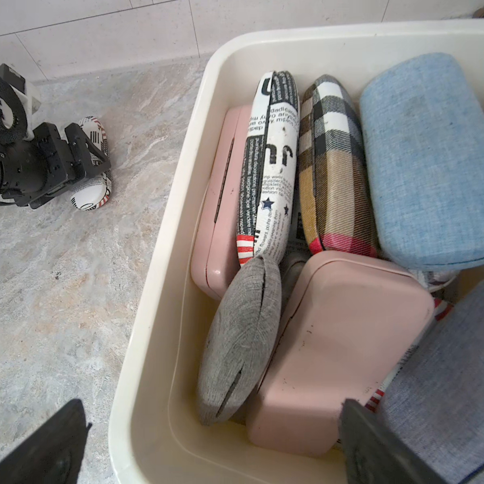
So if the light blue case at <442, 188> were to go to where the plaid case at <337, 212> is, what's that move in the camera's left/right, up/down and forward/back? Left: 0.047 m, down: 0.009 m, forward: 0.024 m.
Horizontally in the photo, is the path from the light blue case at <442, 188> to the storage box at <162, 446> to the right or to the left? Left.
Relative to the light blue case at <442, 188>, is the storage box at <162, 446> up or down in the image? Down.
